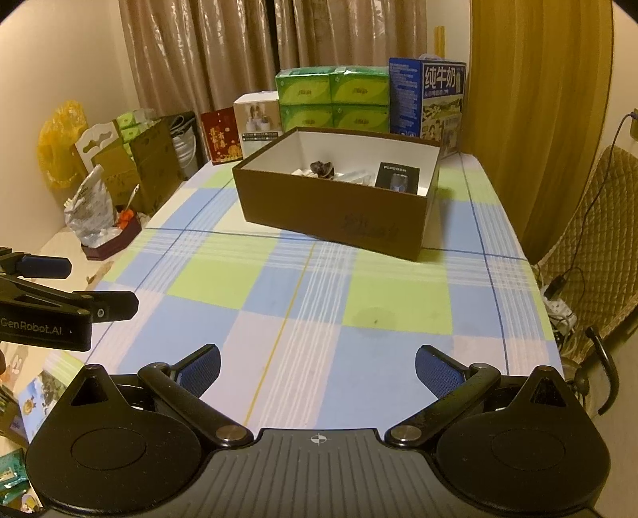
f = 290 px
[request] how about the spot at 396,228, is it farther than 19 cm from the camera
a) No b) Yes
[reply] b
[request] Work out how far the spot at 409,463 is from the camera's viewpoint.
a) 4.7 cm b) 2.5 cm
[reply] a
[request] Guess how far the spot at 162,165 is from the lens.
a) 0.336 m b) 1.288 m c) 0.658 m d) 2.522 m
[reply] b
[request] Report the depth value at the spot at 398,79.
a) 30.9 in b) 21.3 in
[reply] b
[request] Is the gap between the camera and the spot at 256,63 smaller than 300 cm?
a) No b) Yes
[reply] b
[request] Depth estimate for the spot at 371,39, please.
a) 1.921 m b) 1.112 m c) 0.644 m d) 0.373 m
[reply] b
